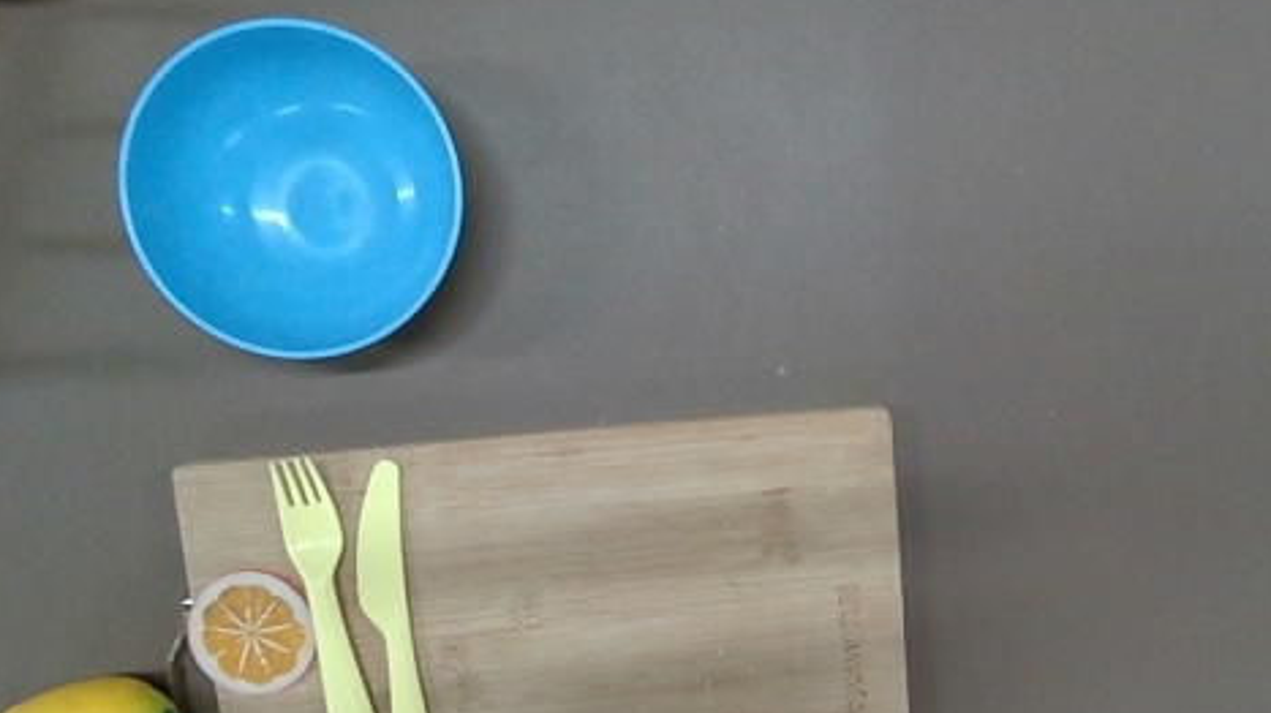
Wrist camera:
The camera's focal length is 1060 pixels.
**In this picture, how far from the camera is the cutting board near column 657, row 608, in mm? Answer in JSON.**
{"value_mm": 499}

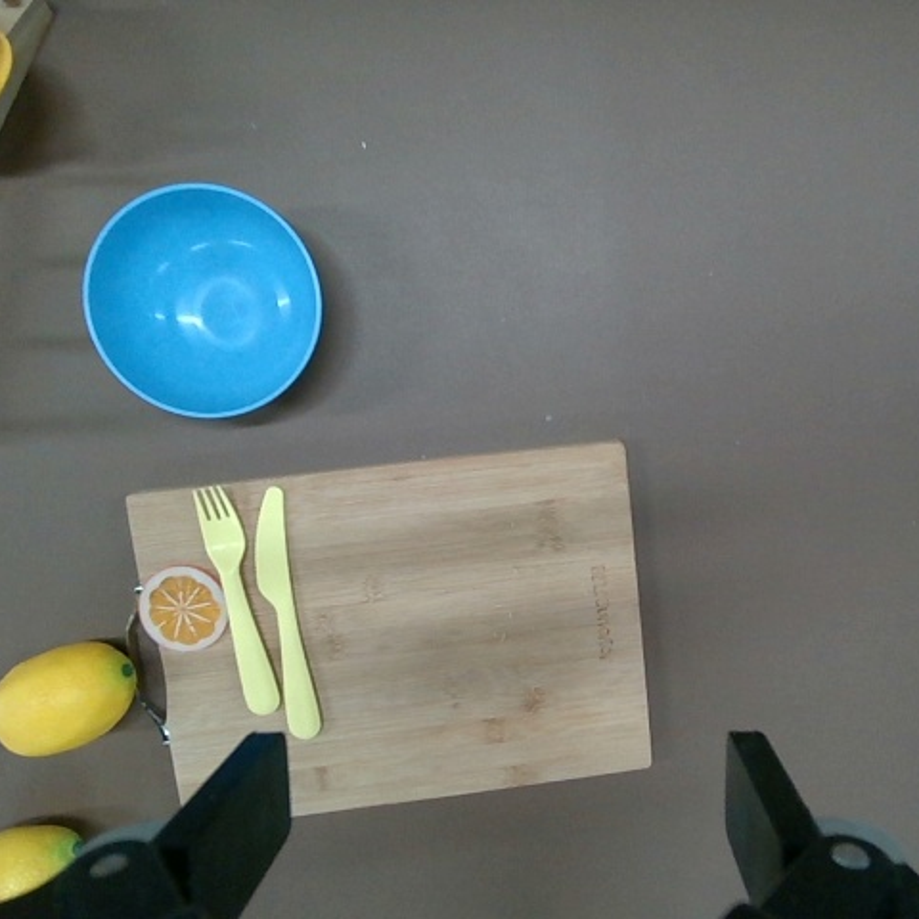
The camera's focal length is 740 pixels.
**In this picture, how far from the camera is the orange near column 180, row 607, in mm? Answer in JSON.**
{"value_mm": 485}

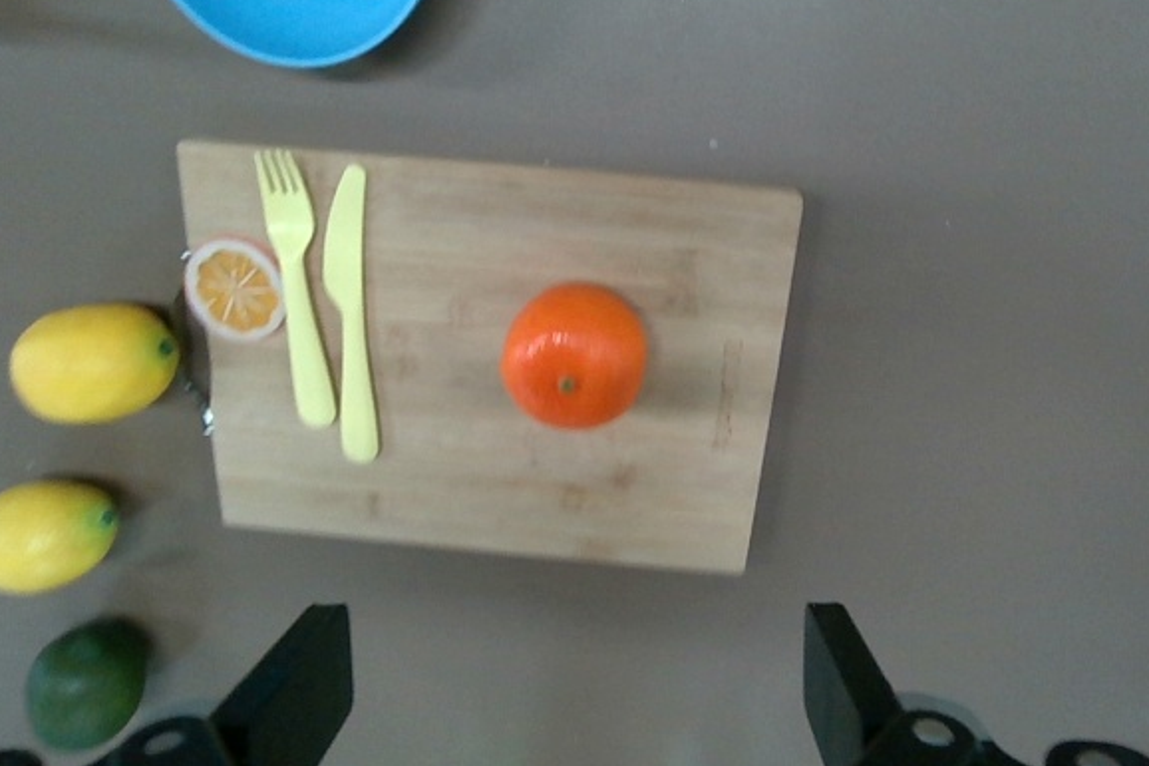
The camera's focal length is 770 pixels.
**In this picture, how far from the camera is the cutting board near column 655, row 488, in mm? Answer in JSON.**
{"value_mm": 461}

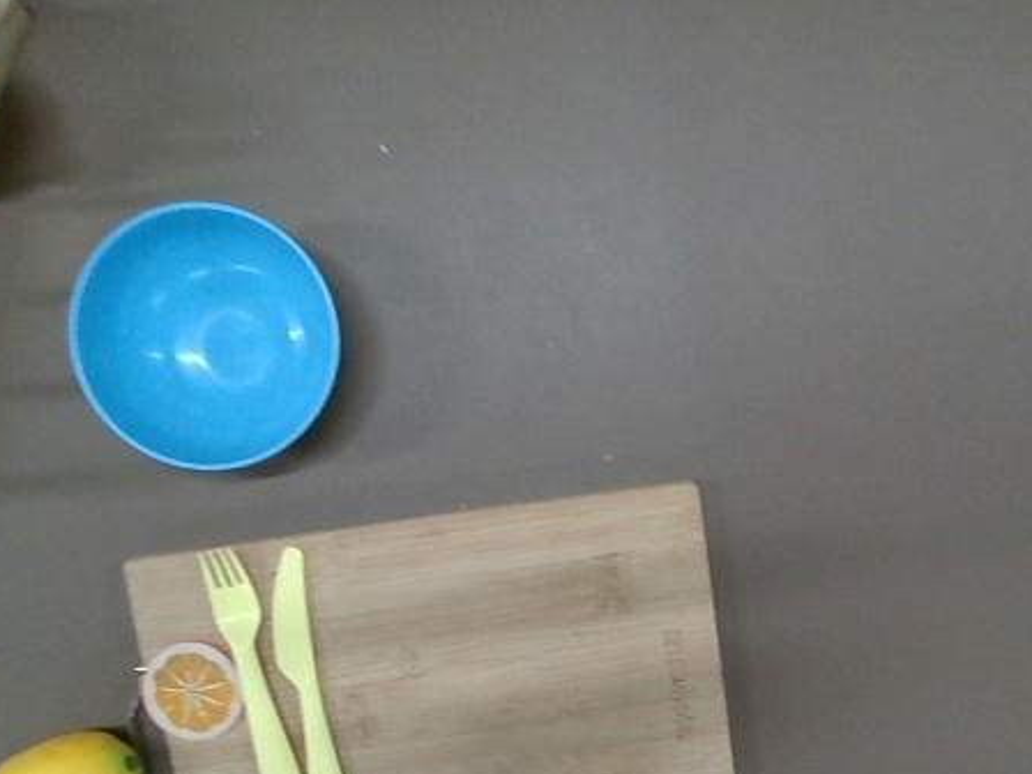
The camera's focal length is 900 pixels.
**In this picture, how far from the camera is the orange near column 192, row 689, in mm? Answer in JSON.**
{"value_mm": 506}

